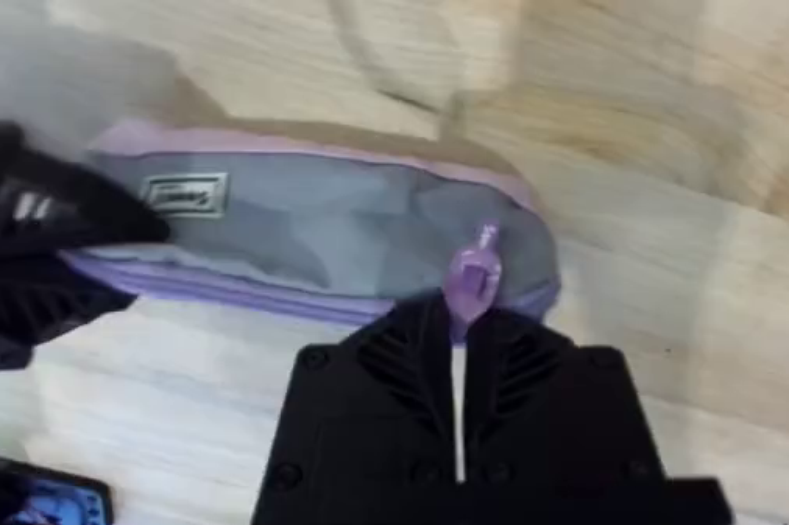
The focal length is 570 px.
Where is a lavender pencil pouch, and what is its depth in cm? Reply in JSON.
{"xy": [321, 231], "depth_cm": 23.3}
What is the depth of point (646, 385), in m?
0.357
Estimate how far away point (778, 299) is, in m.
0.314
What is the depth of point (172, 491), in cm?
46.3
